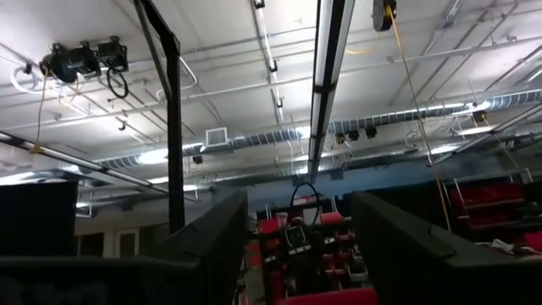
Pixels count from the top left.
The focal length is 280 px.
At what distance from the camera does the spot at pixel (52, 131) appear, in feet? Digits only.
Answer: 13.2
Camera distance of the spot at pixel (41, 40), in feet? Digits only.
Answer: 8.7
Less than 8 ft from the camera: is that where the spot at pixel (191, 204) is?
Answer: No.
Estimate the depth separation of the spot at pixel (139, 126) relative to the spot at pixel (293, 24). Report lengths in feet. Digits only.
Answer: 4.7
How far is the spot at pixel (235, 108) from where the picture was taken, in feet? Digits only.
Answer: 13.3
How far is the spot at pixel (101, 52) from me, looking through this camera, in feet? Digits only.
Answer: 8.8
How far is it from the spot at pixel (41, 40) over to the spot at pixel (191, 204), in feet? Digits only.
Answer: 12.8
